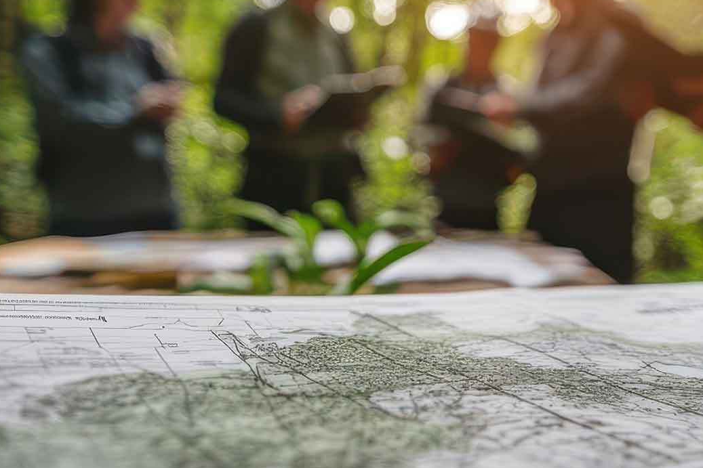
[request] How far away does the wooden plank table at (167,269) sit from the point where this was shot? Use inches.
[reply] 51.9
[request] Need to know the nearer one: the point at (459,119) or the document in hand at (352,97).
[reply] document in hand at (352,97)
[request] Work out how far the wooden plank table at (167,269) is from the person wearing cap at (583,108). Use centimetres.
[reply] 129.1
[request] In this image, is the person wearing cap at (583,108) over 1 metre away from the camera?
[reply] yes
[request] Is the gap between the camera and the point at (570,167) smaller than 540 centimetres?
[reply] yes
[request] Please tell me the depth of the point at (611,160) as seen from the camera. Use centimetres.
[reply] 235.0
